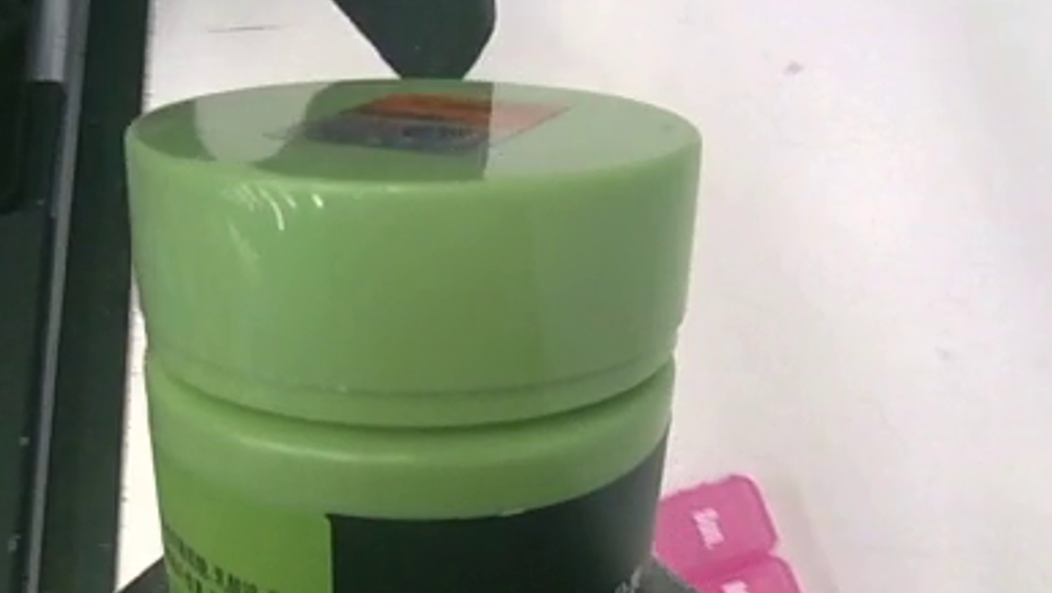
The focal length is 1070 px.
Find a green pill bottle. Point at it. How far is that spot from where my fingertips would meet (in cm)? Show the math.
Where the fingertips would meet: at (408, 561), depth ≈ 14.9 cm
Green pill bottle: at (411, 285), depth ≈ 7.5 cm
Ahead = object depth − fingertip depth = 7.5 − 14.9 = -7.4 cm
Right of the fingertips ≈ 0.1 cm
Down from the fingertips ≈ -2.8 cm
Straight-line distance = √(ahead² + right² + down²) = √((-7.4)² + 0.1² + (-2.8)²) = 7.9 cm
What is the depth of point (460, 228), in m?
0.074
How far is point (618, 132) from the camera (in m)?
0.091
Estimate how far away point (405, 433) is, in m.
0.082
